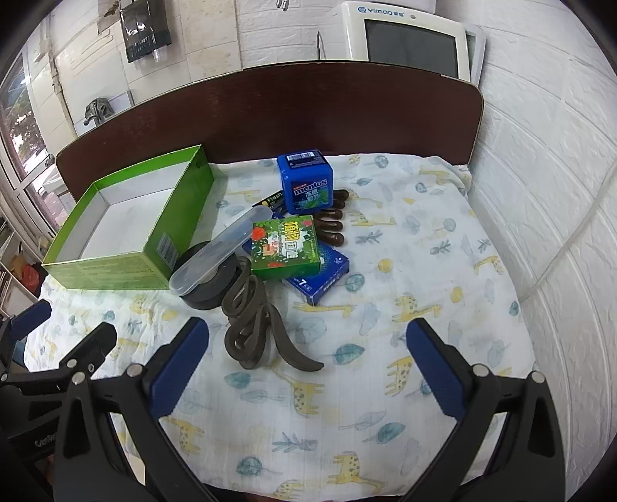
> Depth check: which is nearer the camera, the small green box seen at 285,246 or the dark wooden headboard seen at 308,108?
small green box
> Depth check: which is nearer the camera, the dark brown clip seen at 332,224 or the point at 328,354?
point at 328,354
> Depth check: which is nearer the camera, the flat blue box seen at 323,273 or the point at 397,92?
flat blue box seen at 323,273
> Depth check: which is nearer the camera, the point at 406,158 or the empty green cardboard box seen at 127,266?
empty green cardboard box seen at 127,266
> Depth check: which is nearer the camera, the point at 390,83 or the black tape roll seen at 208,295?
black tape roll seen at 208,295
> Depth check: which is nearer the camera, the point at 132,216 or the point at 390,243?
point at 390,243
